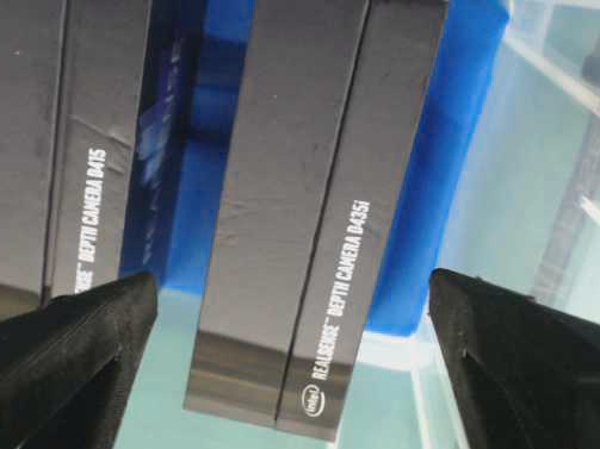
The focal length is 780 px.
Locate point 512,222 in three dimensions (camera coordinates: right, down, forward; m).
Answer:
(0.068, -0.001, 0.250)

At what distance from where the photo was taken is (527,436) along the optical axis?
0.12 meters

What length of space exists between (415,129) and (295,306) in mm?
66

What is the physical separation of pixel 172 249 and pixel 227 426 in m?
0.08

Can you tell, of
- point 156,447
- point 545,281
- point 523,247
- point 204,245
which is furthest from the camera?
point 204,245

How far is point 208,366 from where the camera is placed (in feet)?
0.83

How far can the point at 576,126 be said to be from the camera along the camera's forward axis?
0.21m

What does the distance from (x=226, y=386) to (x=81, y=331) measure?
5.49 inches

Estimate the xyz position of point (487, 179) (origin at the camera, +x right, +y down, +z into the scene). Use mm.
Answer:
(69, -17, 290)

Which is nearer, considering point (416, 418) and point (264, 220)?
point (264, 220)

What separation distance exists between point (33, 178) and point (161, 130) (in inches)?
1.93

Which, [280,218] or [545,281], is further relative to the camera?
[280,218]

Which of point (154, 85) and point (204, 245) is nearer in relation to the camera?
point (154, 85)

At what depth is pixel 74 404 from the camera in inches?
5.03

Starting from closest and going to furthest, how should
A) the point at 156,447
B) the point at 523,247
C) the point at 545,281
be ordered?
1. the point at 545,281
2. the point at 523,247
3. the point at 156,447

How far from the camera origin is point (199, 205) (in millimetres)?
325

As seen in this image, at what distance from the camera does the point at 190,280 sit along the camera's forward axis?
33.8cm

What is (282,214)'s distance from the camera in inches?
9.23

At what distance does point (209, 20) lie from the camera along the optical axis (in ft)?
0.97

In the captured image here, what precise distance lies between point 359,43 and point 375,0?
12mm

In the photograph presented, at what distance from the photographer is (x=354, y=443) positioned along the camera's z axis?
29.6 centimetres

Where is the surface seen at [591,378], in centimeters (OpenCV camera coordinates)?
(3.5, 1.9, 9.4)

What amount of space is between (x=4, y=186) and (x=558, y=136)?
16.3 cm
